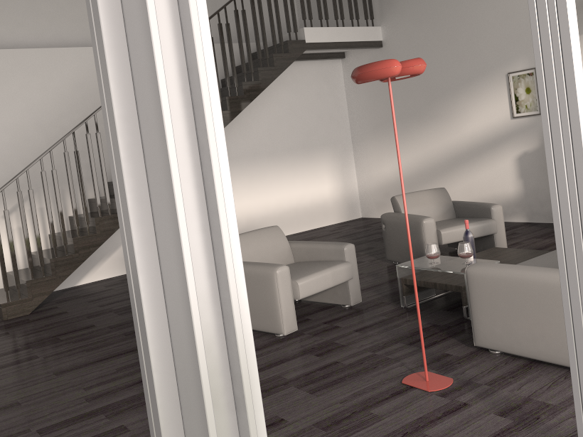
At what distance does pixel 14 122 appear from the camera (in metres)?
7.44

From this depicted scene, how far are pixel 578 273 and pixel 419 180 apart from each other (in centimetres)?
718

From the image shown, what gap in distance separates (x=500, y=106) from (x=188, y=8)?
7.50 meters

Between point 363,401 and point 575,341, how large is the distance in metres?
1.30

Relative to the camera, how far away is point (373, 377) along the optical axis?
3.78m

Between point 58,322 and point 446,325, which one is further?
point 58,322

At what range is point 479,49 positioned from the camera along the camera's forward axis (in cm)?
824

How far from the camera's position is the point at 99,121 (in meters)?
8.04

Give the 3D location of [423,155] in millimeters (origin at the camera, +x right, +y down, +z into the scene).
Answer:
(1956, -932, 9378)

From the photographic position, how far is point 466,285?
4546 mm

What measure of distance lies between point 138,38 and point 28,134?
22.5 ft

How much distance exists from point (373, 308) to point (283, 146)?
4.98 metres

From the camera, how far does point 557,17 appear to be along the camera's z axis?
7.55 ft

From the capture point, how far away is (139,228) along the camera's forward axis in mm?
1408

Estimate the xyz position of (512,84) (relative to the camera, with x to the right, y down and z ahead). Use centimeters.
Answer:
(279, -170, 794)

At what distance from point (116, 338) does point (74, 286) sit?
2900mm

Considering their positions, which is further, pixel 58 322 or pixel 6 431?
pixel 58 322

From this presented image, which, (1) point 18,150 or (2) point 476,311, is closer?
(2) point 476,311

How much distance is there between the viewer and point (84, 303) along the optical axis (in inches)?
269

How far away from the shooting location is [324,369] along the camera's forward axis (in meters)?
4.01

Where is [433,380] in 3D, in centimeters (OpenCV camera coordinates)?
(79, 90, 361)

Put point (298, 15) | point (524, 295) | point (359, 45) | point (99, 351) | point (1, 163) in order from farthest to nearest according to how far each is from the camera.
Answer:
1. point (298, 15)
2. point (359, 45)
3. point (1, 163)
4. point (99, 351)
5. point (524, 295)

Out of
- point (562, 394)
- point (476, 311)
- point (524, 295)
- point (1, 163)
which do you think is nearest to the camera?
point (562, 394)
